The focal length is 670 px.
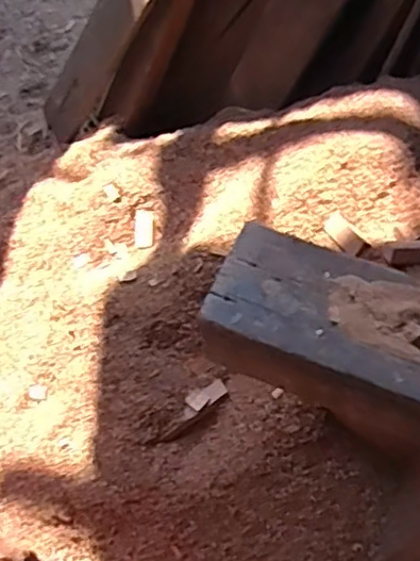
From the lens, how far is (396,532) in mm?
1246

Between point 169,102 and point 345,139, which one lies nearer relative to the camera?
point 345,139

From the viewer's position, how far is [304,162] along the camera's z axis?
1348mm

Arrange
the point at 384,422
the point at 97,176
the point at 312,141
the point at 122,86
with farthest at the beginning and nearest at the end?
the point at 122,86
the point at 97,176
the point at 312,141
the point at 384,422

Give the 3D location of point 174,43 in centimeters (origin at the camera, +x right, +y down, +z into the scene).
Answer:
(-8.6, -58.3, 166.3)

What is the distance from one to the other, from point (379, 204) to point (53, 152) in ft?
2.960

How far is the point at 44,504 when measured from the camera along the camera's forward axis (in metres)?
1.300

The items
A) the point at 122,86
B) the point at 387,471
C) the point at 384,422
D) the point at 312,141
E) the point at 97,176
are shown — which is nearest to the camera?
the point at 384,422

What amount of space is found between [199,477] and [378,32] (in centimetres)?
99.5

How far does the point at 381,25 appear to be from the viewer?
4.713ft

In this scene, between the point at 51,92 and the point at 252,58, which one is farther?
the point at 51,92

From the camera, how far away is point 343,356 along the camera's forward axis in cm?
83.4

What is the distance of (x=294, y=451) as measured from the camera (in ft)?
4.036

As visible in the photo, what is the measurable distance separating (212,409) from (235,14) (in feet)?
3.055

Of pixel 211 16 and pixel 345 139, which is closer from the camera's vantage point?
pixel 345 139

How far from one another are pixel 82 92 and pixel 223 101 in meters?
0.400

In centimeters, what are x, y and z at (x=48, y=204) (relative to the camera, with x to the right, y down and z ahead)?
(-38.4, -17.9, 160.2)

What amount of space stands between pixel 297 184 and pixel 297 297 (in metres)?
0.495

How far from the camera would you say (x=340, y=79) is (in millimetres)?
1527

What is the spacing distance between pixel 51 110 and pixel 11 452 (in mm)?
970

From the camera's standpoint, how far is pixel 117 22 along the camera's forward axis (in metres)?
1.704

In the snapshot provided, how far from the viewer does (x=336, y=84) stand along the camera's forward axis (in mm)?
1535

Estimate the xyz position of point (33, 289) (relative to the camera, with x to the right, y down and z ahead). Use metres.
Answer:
(-0.393, 0.019, 1.499)
